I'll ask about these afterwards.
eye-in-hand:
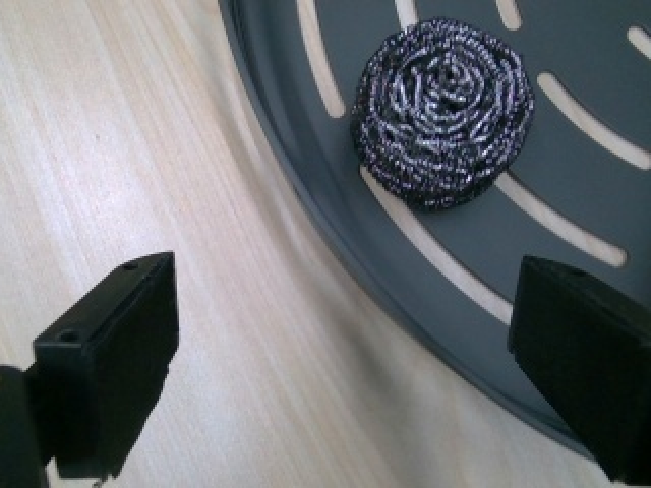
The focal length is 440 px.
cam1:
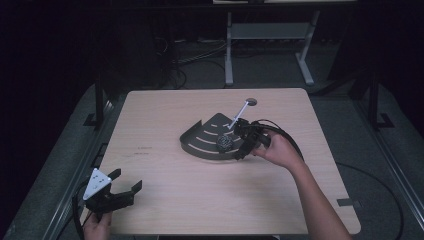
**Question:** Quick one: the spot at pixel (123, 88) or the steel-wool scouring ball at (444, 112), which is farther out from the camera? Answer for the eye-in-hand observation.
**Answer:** spot at pixel (123, 88)

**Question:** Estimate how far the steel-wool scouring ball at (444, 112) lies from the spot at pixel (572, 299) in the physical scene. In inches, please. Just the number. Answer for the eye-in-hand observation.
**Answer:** 3.1

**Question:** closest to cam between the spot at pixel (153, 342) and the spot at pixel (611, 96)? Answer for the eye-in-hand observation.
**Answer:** spot at pixel (153, 342)

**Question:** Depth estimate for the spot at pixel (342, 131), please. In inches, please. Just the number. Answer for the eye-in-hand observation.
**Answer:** 7.0

